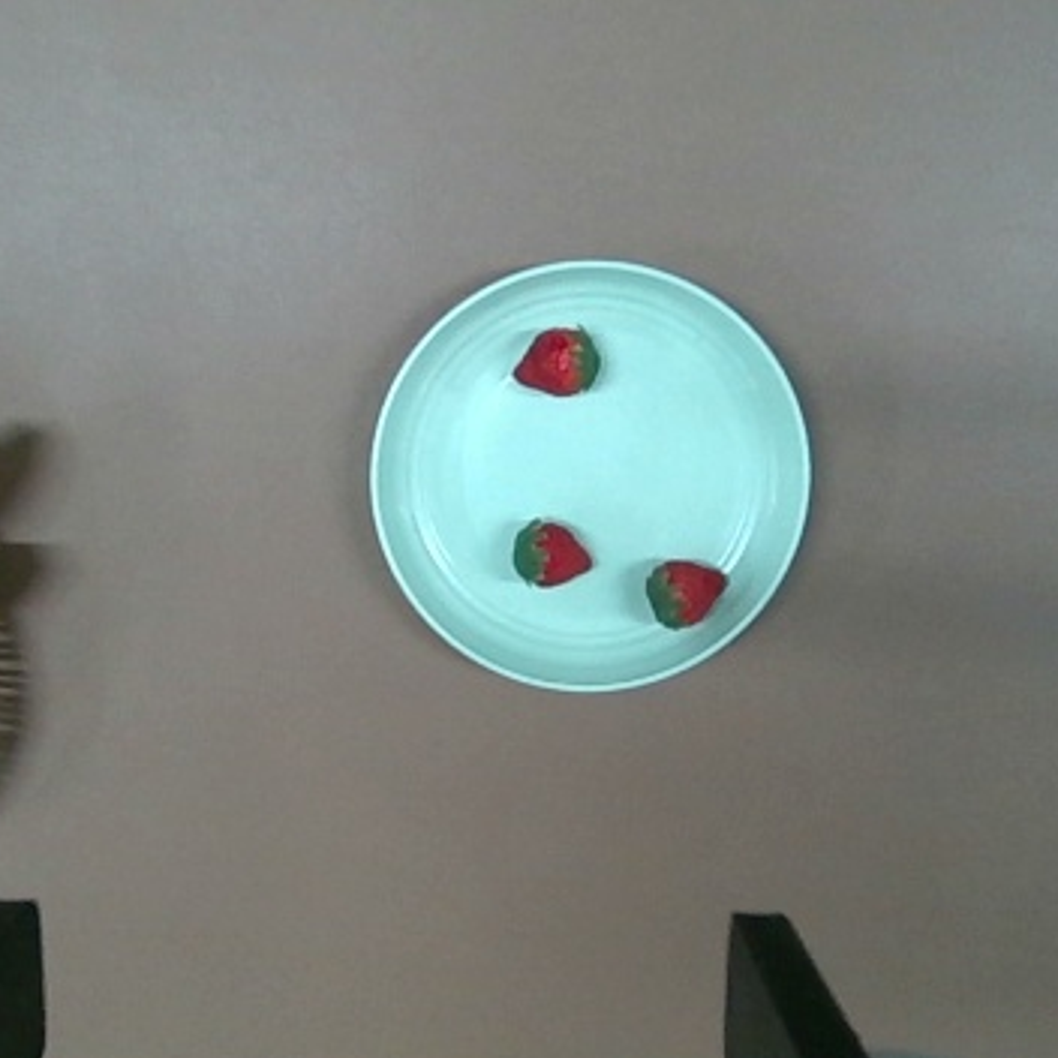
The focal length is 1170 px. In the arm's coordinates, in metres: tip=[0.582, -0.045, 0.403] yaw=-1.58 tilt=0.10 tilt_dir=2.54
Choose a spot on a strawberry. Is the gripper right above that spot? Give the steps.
Strawberry: at (560, 362)
Spot straight below the gripper: (486, 524)
Offset right in the picture: about 0.034 m
Offset up in the picture: about 0.077 m
Picture right, in the arm's axes = (cos(yaw), sin(yaw)) = (cos(-1.58), sin(-1.58)) = (-0.009, -1.000)
Picture up, in the arm's axes = (-sin(yaw), cos(yaw)) = (1.000, -0.009)
Move = offset right * picture right + offset up * picture up = 0.034 * (-0.009, -1.000) + 0.077 * (1.000, -0.009) = (0.077, -0.035) m
Goal = tip + move = (0.582, -0.045) + (0.077, -0.035) = (0.659, -0.080) m
Distance to move = sqrt(0.077^2 + (-0.035)^2) = 0.085 m
Lined up (within 0.02 m)? 0.085 >= 0.02, so no
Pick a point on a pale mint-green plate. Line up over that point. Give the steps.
Pale mint-green plate: at (680, 458)
Spot straight below the gripper: (486, 524)
Offset right in the picture: about 0.091 m
Offset up in the picture: about 0.031 m
Picture right, in the arm's axes = (cos(yaw), sin(yaw)) = (cos(-1.58), sin(-1.58)) = (-0.009, -1.000)
Picture up, in the arm's axes = (-sin(yaw), cos(yaw)) = (1.000, -0.009)
Move = offset right * picture right + offset up * picture up = 0.091 * (-0.009, -1.000) + 0.031 * (1.000, -0.009) = (0.030, -0.091) m
Goal = tip + move = (0.582, -0.045) + (0.030, -0.091) = (0.612, -0.136) m
Distance to move = sqrt(0.030^2 + (-0.091)^2) = 0.096 m
Lined up to begin with (within 0.02 m)? 0.096 >= 0.02, so no
